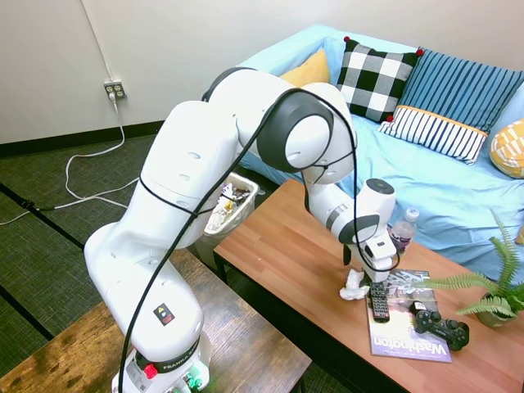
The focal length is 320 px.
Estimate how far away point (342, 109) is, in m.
0.480
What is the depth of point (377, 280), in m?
0.811
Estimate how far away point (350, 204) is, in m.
0.724
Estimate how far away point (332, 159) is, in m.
0.520
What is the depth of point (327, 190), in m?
0.769
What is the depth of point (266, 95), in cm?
39.8
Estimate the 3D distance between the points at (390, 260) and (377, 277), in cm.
5.2
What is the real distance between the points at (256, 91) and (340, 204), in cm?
40.4
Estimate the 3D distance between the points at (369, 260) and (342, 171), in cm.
37.6
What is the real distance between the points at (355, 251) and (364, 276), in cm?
7.1
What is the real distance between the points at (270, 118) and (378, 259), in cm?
54.3
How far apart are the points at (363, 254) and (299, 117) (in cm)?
58.3
